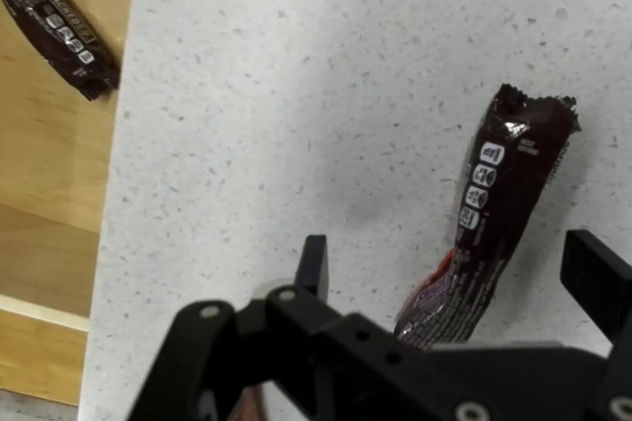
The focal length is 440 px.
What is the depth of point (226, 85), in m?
0.168
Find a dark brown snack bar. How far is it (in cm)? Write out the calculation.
Position in the image: (51, 23)
Edge pixels: (39, 52), (82, 18)
Size in the image = √((82 − 39)² + (52 − 18)²) = 55 px
Actual size ≈ 3.5 cm
Depth = focal length × actual size ÷ size in the image = 440 × 3.5 ÷ 55 = 28.0 cm
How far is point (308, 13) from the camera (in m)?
0.157
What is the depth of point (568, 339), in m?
0.222
